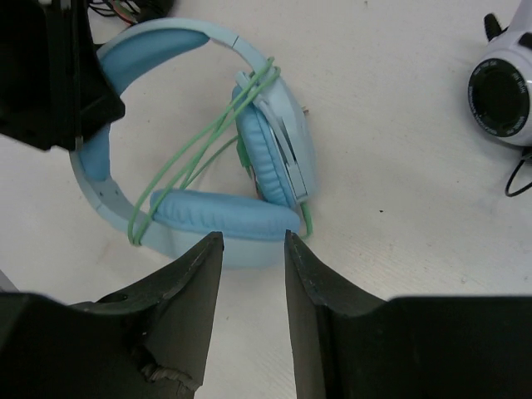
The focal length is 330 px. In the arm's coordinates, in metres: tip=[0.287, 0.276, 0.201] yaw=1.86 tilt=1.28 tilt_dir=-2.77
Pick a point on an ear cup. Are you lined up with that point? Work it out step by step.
Ear cup: at (243, 218)
Where the gripper would land if lowered straight down: (307, 289)
Offset right in the image ≈ -0.024 m
Offset up in the image ≈ 0.033 m
Image right, in the arm's axes = (cos(yaw), sin(yaw)) = (cos(1.86), sin(1.86)) = (-0.285, 0.958)
Image up, in the arm's axes = (-sin(yaw), cos(yaw)) = (-0.958, -0.285)
Move = offset right × image right + offset up × image up = -0.024 × (-0.285, 0.958) + 0.033 × (-0.958, -0.285) = (-0.025, -0.032) m
Goal = tip + move = (0.287, 0.276) + (-0.025, -0.032) = (0.262, 0.244) m
Length of the move = √((-0.025)² + (-0.032)²) = 0.041 m
Lined up (within 0.02 m)? 0.041 ≥ 0.02, so no
